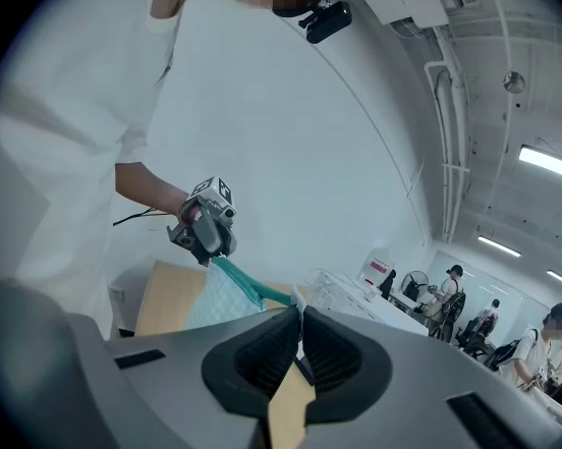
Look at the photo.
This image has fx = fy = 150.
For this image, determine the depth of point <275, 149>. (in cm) 77.7 cm from the camera.
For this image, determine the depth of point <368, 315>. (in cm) 38.8 cm from the camera.
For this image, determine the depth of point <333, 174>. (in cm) 100.5 cm from the camera.
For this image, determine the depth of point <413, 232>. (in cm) 223.4 cm from the camera.
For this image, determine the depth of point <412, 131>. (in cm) 132.8 cm from the camera.
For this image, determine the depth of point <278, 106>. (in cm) 70.1 cm from the camera.
